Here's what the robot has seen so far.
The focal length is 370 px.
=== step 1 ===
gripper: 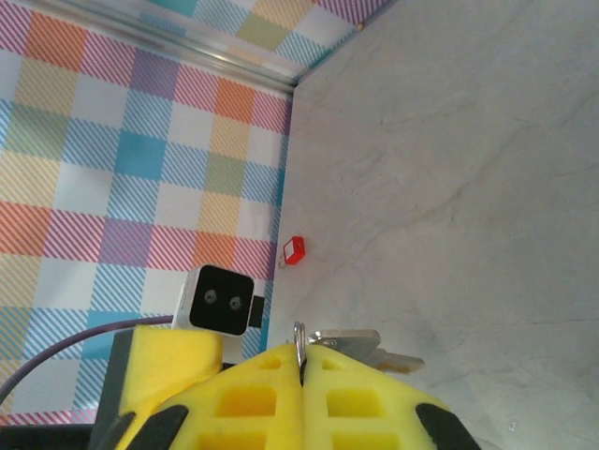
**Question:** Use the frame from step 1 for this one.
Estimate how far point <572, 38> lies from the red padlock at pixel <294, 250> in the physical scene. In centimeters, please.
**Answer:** 48.2

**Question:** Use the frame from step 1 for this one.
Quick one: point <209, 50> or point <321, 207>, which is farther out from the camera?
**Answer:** point <209, 50>

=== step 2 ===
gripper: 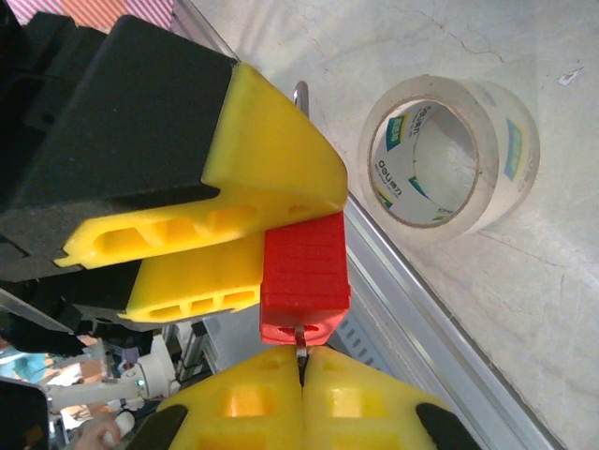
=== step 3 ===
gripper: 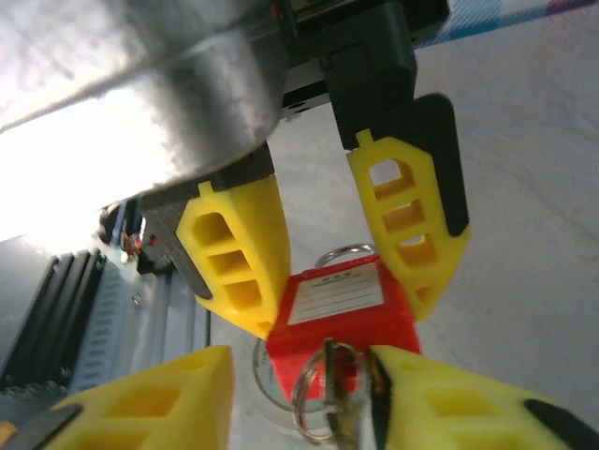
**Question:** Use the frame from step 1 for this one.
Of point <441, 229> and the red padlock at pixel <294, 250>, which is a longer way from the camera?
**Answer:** red padlock at pixel <294, 250>

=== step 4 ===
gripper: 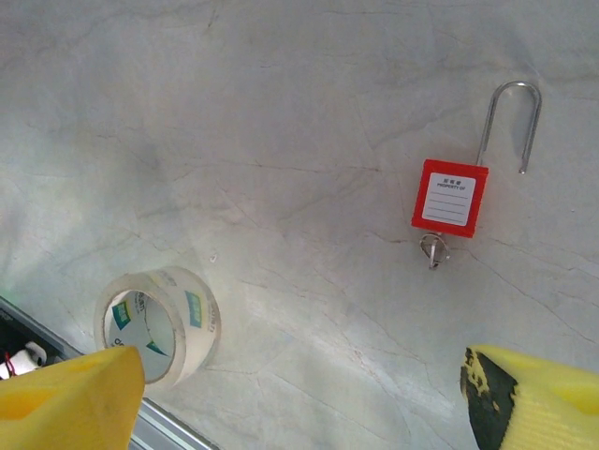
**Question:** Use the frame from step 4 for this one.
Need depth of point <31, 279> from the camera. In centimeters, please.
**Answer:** 42.4

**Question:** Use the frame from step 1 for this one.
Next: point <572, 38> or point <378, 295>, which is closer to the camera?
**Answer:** point <572, 38>

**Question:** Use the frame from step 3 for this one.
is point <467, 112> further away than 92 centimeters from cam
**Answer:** no

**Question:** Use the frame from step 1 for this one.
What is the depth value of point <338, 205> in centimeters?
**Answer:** 61.1

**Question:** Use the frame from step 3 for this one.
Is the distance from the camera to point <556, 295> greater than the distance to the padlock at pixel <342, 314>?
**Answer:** yes

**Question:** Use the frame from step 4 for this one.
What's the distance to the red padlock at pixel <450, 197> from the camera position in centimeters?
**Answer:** 23.2

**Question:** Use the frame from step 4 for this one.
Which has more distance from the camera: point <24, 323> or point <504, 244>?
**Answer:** point <24, 323>

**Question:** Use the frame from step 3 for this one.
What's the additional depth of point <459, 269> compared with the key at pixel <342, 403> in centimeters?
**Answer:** 25.9

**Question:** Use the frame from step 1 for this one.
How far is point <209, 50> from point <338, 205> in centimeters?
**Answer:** 47.1

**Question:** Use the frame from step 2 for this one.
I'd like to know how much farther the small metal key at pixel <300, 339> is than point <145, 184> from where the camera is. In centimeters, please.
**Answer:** 2.4

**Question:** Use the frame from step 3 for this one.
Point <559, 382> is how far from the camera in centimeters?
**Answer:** 26.7

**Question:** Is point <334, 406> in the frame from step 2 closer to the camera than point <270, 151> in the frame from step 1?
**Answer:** yes

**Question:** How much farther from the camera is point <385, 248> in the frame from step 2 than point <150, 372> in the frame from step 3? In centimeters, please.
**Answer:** 24.6

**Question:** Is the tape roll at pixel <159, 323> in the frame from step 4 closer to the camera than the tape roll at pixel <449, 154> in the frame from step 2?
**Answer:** no

